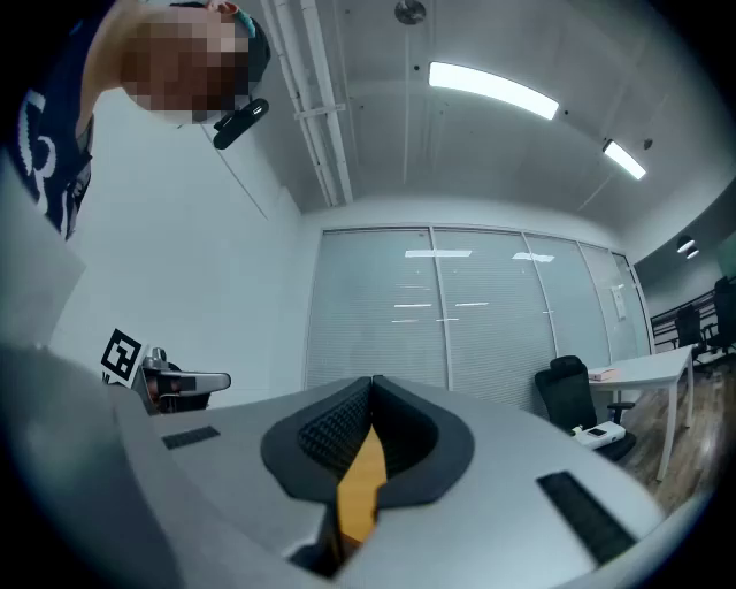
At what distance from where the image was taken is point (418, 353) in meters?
1.203

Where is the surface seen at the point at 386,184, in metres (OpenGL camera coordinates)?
(0.173, 1.229, -1.816)

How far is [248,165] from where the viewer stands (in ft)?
2.973

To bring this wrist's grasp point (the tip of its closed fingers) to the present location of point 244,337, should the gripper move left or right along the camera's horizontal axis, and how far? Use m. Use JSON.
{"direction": "left", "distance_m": 0.786}

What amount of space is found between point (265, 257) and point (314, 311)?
1.861 ft

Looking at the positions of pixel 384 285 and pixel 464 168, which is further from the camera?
pixel 464 168

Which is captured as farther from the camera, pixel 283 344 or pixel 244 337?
pixel 283 344

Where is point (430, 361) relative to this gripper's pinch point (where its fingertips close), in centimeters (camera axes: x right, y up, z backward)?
(43.4, -46.2, -107.0)

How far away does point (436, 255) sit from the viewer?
4.796 ft

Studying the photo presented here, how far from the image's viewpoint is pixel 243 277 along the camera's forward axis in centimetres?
94.3

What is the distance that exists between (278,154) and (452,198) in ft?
5.969

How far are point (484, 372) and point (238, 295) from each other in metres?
1.763

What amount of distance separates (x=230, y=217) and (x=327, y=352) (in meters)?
1.112

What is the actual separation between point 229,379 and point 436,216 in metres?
1.870

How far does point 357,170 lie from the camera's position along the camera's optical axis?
1.878 m

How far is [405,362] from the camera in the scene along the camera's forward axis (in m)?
1.187

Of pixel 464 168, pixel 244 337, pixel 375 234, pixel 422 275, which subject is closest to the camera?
pixel 244 337

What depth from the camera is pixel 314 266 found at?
4.855 ft

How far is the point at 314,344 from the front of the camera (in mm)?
1265

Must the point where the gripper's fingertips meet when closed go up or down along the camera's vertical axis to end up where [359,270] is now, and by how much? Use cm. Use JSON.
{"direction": "up", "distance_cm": 22.5}

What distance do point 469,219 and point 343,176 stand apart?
1323 mm

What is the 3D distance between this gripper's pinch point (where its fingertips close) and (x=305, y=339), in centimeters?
129.7

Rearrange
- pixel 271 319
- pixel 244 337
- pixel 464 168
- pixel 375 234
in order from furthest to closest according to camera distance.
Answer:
pixel 464 168
pixel 375 234
pixel 271 319
pixel 244 337

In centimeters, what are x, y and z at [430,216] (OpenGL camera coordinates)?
(58.7, 74.4, -161.0)

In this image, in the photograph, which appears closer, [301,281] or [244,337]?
[244,337]

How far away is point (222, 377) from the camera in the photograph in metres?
0.194

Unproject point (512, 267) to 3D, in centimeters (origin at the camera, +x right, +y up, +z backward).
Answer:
(132.7, 22.4, -137.4)
